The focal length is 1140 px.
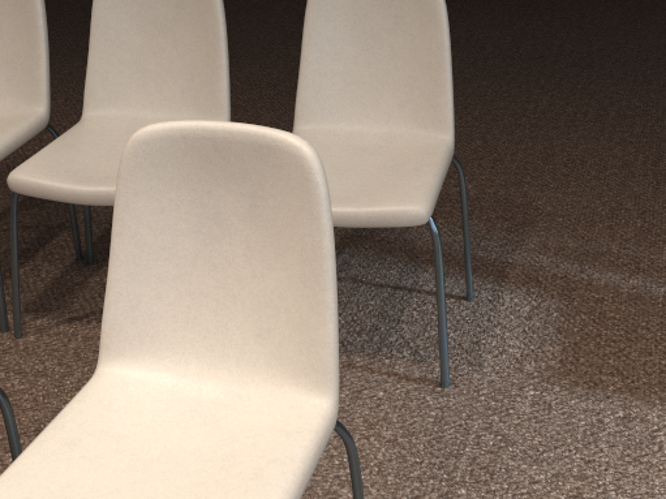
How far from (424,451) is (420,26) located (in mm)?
1037

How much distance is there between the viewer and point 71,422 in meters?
1.95

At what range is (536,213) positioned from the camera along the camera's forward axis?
3667mm

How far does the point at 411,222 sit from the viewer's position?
2628mm

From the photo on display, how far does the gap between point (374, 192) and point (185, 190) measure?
2.67 feet

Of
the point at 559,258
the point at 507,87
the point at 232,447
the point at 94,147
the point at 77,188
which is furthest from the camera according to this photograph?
the point at 507,87

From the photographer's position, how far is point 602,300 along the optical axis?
3.17 metres

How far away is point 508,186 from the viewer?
385cm

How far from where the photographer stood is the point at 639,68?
493cm

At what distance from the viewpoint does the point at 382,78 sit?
9.89ft

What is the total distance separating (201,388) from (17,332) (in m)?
1.23

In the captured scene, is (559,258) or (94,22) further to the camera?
(559,258)

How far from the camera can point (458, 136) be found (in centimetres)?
428

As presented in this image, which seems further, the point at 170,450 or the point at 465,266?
the point at 465,266

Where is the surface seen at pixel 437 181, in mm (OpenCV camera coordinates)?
(249, -159, 2754)

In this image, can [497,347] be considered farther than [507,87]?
No

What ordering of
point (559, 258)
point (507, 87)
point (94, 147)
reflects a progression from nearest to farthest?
point (94, 147) < point (559, 258) < point (507, 87)

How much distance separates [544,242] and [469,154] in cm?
72

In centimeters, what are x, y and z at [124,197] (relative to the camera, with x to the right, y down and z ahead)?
(-36, -9, 199)

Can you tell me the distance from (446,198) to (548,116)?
865 mm

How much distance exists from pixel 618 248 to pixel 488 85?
5.01 feet

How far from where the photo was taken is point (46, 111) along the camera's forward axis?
3267 millimetres

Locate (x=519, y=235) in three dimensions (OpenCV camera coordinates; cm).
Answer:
(57, -4, 353)
